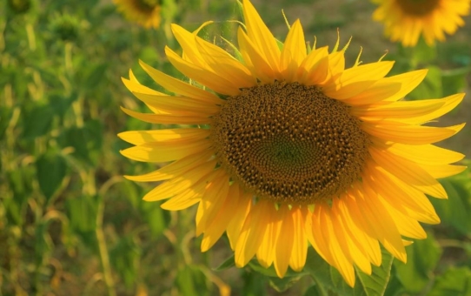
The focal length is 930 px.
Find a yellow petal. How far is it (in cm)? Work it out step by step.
Pixel: (409, 110)
Edges: (353, 114), (461, 101)
Size in the image = sqrt((461 - 353)^2 + (114 - 101)^2) = 109 px
Physical size: about 7.0 cm
Depth = focal length * physical size / size in the image = 930 * 7.0 / 109 = 59.7 cm
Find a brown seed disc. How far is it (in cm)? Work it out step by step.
Pixel: (288, 143)
Edges: (212, 125), (365, 160)
Size in the image = sqrt((365 - 212)^2 + (160 - 125)^2) = 157 px
Physical size: about 11.3 cm
Depth = focal length * physical size / size in the image = 930 * 11.3 / 157 = 66.9 cm
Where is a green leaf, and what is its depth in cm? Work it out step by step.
Pixel: (272, 270)
Edges: (248, 265), (307, 273)
Size in the image = sqrt((307 - 248)^2 + (273 - 265)^2) = 60 px
Physical size: about 4.3 cm
Depth = focal length * physical size / size in the image = 930 * 4.3 / 60 = 66.7 cm
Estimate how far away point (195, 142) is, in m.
0.676
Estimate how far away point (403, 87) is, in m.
0.598
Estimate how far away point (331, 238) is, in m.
0.662
